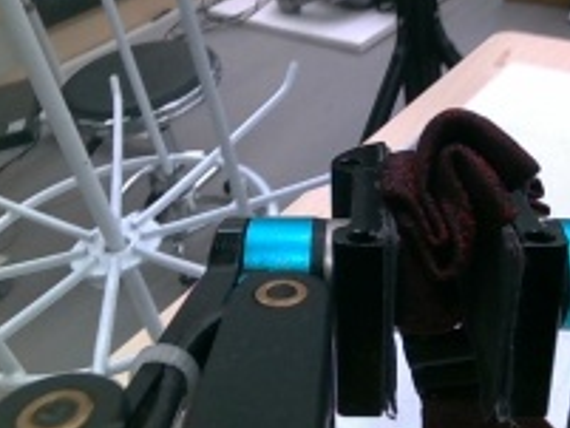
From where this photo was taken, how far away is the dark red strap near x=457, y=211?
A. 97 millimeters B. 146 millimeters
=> A.
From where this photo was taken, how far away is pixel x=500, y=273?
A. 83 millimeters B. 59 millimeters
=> A.
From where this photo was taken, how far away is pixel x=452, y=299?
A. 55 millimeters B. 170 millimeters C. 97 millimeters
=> C.
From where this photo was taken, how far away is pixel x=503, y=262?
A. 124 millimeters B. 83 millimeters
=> B.
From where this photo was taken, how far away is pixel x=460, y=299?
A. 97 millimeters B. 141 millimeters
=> A.
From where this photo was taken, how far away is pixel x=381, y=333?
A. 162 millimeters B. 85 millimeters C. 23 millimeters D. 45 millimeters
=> B.
